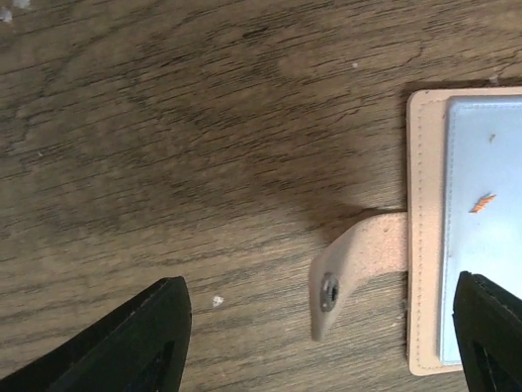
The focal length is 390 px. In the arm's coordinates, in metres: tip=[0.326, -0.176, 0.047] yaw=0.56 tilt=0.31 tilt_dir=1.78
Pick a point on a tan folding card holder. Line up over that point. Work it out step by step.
Tan folding card holder: pixel (400, 241)
Spot straight below the gripper: (310, 242)
Error right in the image ≈ 0.031 m
Error up in the image ≈ -0.001 m
Image right, in the arm's axes = (cos(yaw), sin(yaw)) = (cos(0.56), sin(0.56)) = (0.847, 0.531)
Image up, in the arm's axes = (-sin(yaw), cos(yaw)) = (-0.531, 0.847)
Move = error right × image right + error up × image up = 0.031 × (0.847, 0.531) + (-0.001) × (-0.531, 0.847) = (0.027, 0.016) m
New position = tip + move = (0.326, -0.176) + (0.027, 0.016) = (0.353, -0.160) m
Length of the move = √(0.027² + 0.016²) = 0.031 m
Already lined up (within 0.02 m)? 0.031 ≥ 0.02, so no
